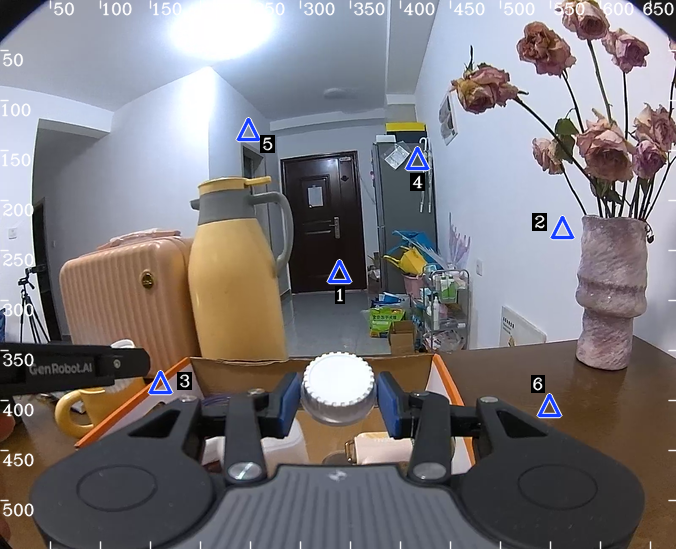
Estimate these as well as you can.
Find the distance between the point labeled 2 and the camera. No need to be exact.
approx. 78 cm
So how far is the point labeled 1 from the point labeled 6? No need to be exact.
approx. 441 cm
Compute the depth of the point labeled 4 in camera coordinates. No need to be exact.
approx. 267 cm
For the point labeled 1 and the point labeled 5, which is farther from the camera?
the point labeled 1
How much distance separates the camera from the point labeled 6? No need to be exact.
approx. 32 cm
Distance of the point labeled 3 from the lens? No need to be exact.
approx. 32 cm
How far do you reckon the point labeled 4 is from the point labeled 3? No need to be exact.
approx. 293 cm
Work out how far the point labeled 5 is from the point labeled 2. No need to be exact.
approx. 364 cm
